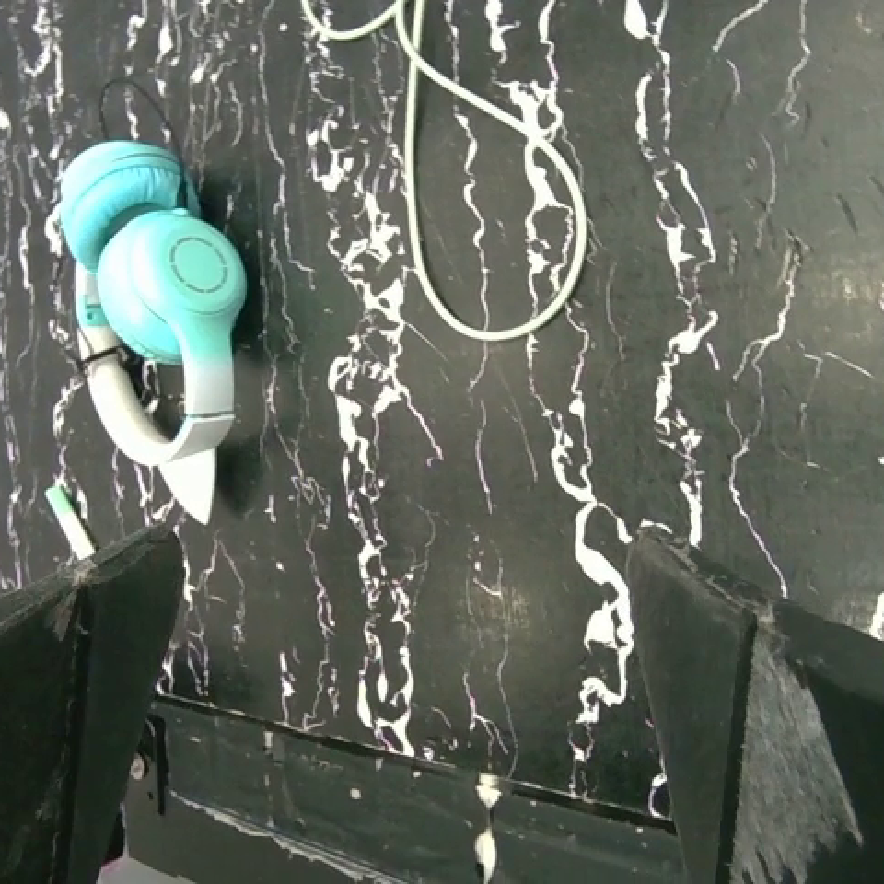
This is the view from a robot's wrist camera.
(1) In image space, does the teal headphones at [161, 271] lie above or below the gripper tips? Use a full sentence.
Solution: The teal headphones at [161, 271] appears above the gripper tips in the picture.
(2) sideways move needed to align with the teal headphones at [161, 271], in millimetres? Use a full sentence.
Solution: The left/right gap between the gripper fingers and the teal headphones at [161, 271] measures 142 millimeters to the left.
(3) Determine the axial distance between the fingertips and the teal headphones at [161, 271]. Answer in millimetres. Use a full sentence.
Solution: The fingertips would draw even with the teal headphones at [161, 271] after a forward move of 275 millimeters.
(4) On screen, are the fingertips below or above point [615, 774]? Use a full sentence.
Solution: In the image, the fingertips are above point [615, 774].
